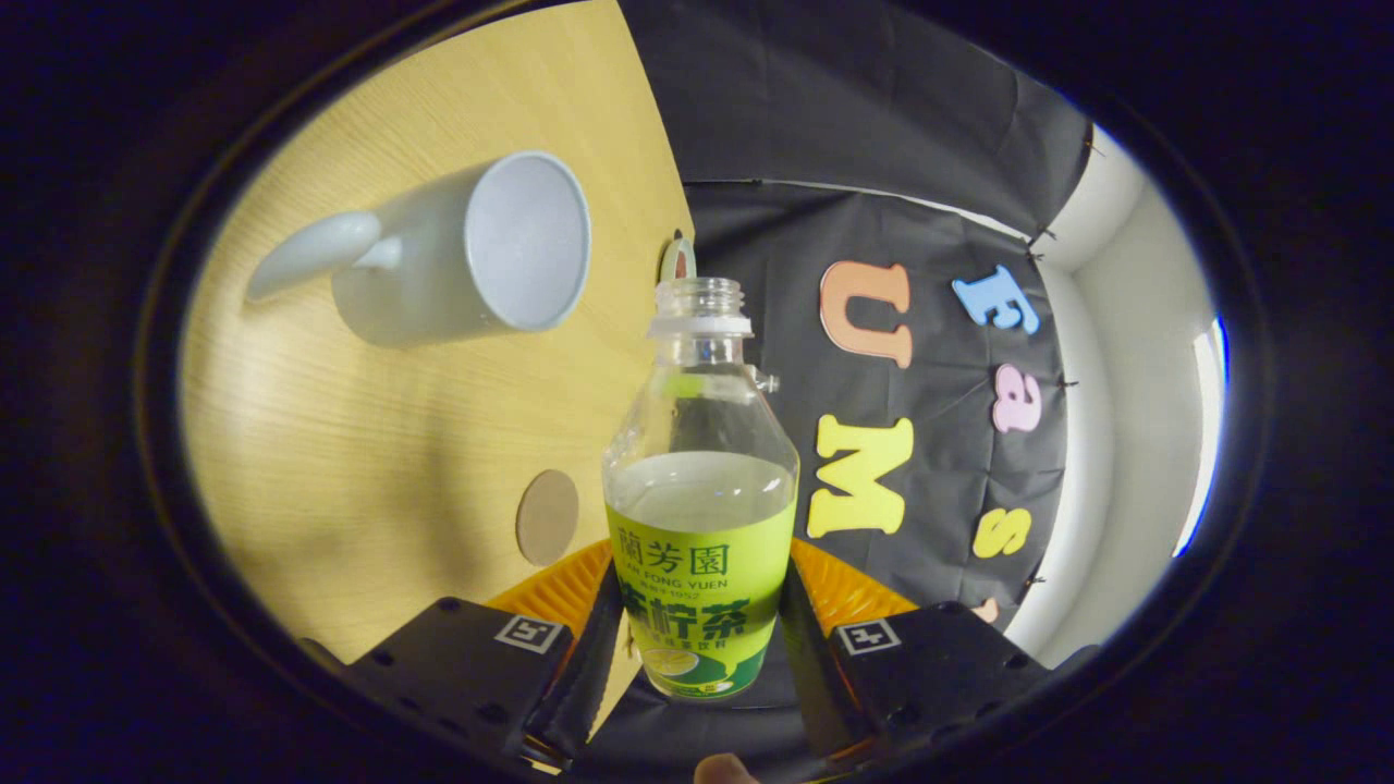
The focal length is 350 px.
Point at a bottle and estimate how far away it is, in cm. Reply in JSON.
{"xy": [699, 466], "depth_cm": 9.0}
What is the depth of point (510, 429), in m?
0.272
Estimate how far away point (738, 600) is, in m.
0.089
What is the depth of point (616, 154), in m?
0.377
